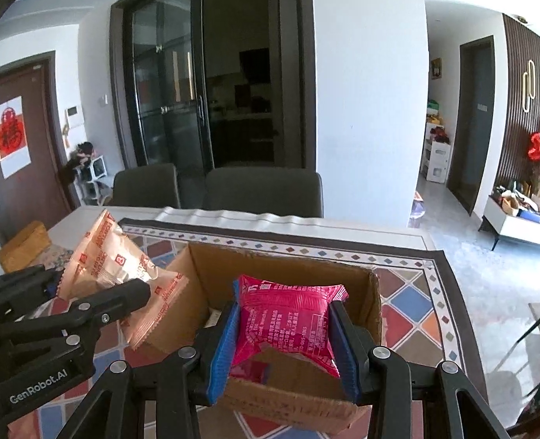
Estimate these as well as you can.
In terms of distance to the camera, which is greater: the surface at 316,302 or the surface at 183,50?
Farther: the surface at 183,50
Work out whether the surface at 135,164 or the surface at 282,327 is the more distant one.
The surface at 135,164 sits farther back.
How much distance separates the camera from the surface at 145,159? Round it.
About 1.8 metres from the camera.
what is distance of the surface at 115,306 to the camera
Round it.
0.1 metres, roughly.
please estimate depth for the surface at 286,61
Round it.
It's about 1.2 metres away.
